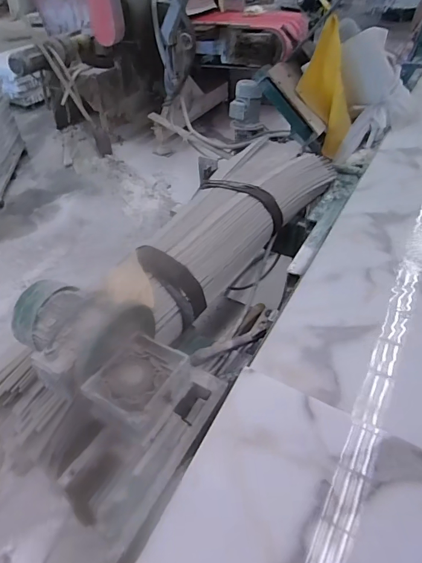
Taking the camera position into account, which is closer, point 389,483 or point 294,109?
point 389,483

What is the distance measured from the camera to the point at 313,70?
1.369m

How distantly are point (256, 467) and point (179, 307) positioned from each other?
488mm

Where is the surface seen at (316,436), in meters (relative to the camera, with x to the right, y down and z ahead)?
(0.157, 0.231, 0.613)

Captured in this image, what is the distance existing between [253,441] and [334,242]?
543 millimetres

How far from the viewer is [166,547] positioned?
53.2cm

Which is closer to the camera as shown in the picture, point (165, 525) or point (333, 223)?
point (165, 525)

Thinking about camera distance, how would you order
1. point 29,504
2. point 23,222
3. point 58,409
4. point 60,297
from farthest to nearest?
point 23,222 → point 29,504 → point 58,409 → point 60,297

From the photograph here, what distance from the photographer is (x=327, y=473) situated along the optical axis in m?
0.579

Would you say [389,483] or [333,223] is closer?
[389,483]

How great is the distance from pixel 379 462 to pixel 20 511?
1.200 metres

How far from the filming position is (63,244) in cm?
226.6

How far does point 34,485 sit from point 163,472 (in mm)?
924

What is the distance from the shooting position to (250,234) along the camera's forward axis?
1.154 meters

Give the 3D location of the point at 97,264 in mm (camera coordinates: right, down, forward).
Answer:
(-631, -98, 2143)

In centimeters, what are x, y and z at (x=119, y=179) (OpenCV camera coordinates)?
(-64.0, -71.9, 267.9)

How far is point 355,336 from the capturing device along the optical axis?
771mm

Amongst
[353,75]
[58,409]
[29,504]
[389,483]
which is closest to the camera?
[389,483]

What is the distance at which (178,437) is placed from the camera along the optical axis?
681 mm

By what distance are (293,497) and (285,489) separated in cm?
1.4

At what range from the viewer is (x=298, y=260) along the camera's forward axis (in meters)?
0.950

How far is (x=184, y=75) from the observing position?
252.0 cm

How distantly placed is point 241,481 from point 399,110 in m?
1.368
